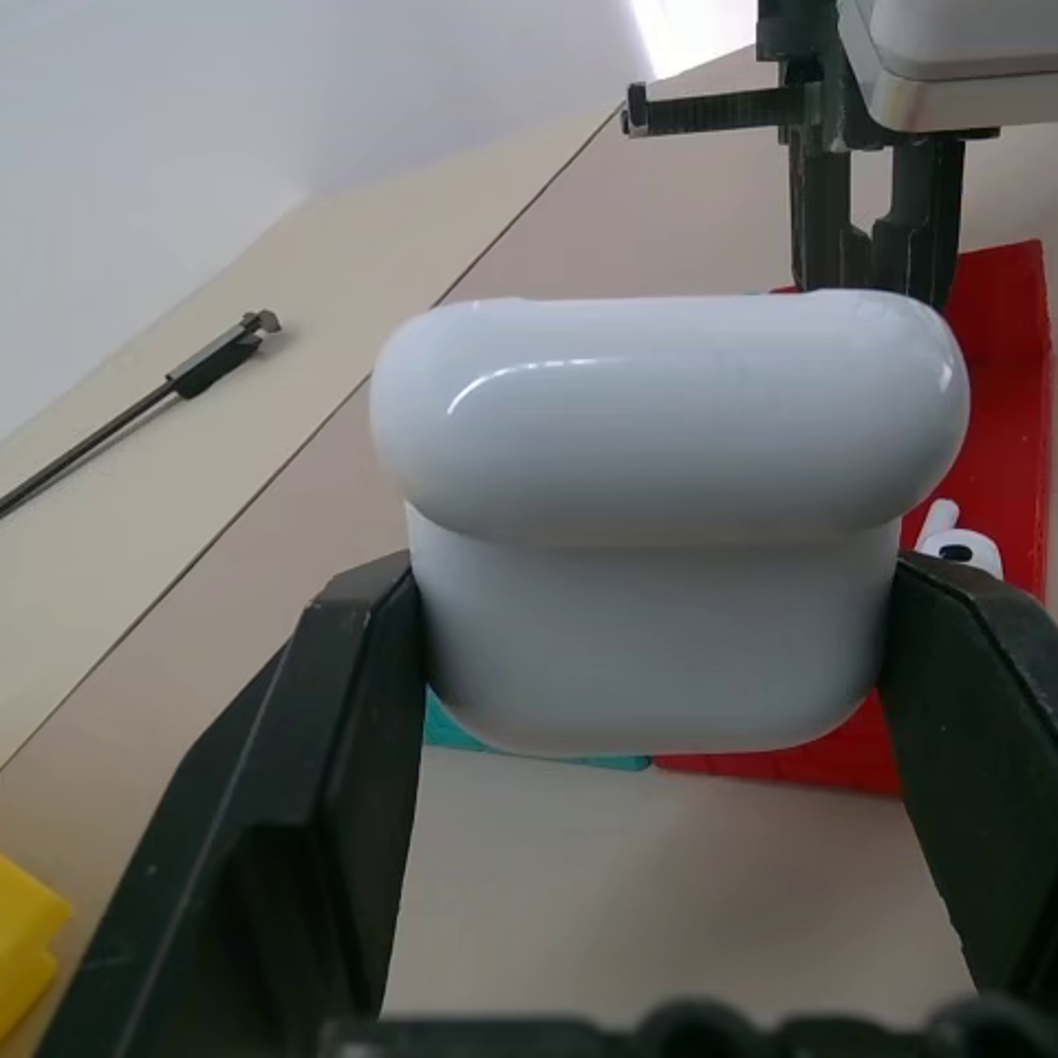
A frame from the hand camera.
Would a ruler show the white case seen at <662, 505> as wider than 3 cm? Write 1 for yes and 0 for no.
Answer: 1
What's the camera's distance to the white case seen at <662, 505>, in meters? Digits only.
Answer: 0.075
